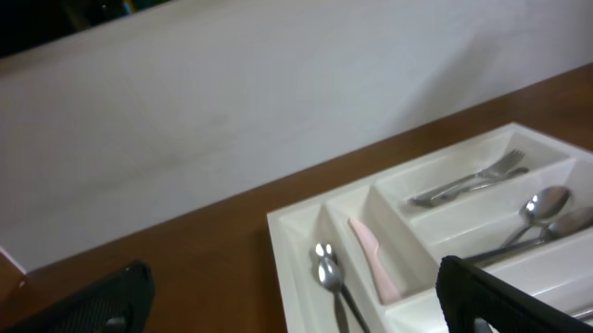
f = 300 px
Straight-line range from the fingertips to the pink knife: 12.0 inches.
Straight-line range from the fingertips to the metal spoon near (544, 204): 16.8 inches.
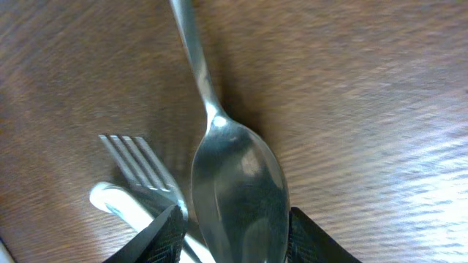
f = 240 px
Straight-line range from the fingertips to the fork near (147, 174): 1.9 inches.
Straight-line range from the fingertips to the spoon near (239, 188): 0.5 inches.
